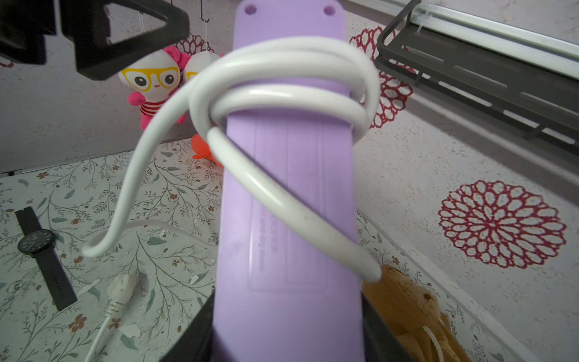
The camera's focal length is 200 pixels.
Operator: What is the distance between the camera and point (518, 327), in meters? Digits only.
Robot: 0.418
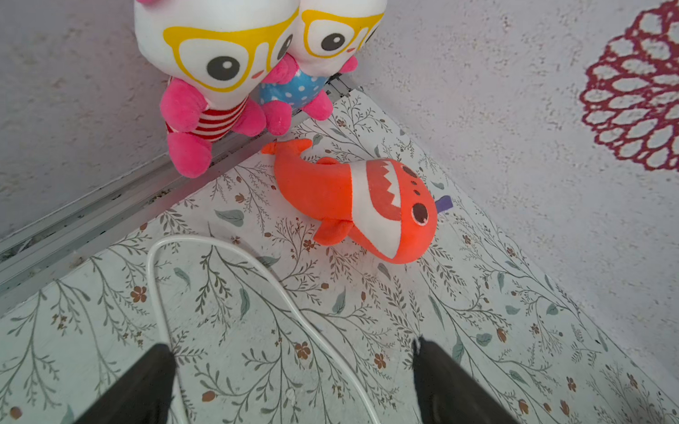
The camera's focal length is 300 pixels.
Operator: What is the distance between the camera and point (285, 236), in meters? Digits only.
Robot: 0.343
